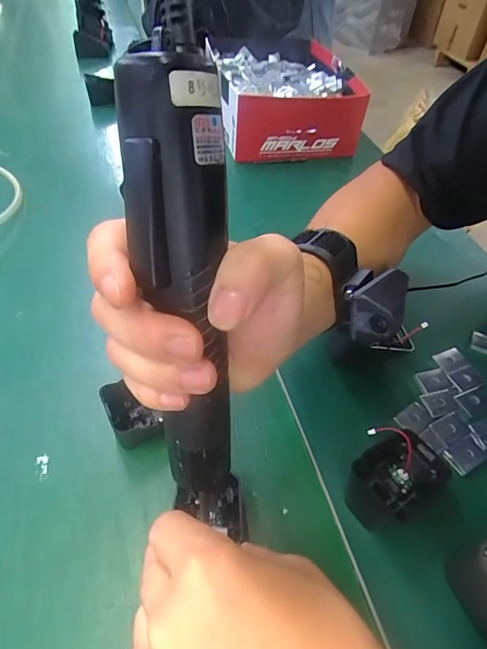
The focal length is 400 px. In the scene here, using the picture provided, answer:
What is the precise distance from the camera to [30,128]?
837 millimetres

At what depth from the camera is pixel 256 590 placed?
0.481ft

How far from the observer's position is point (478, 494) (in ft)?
0.911

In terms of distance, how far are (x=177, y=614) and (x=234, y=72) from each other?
695 millimetres

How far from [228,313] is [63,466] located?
0.707 ft

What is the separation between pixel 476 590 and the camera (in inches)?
9.51

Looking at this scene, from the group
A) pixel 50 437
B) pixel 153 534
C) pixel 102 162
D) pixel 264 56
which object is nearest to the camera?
pixel 153 534

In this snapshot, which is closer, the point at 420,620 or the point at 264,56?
the point at 420,620

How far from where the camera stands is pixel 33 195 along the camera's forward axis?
50.5cm

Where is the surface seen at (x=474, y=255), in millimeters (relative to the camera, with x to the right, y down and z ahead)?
(270, -80, 472)

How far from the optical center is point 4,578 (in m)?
0.251

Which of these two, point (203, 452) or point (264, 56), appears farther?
point (264, 56)

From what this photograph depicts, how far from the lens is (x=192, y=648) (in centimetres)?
13.8

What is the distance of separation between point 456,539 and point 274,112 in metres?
0.497

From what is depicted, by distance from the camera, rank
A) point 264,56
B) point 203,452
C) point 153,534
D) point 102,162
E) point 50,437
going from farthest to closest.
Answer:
point 264,56 > point 102,162 > point 50,437 > point 203,452 > point 153,534

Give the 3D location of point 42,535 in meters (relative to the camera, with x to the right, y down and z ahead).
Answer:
(-0.133, 0.139, 0.267)

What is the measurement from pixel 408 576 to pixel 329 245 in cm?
21.6

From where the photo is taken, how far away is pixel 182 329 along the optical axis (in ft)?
0.531

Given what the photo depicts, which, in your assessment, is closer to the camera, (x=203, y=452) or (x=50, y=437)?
(x=203, y=452)

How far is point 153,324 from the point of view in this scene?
161mm

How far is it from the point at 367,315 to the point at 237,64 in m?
0.581

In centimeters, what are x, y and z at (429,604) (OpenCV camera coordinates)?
(11.2, 16.9, 24.3)

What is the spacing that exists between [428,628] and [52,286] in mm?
418
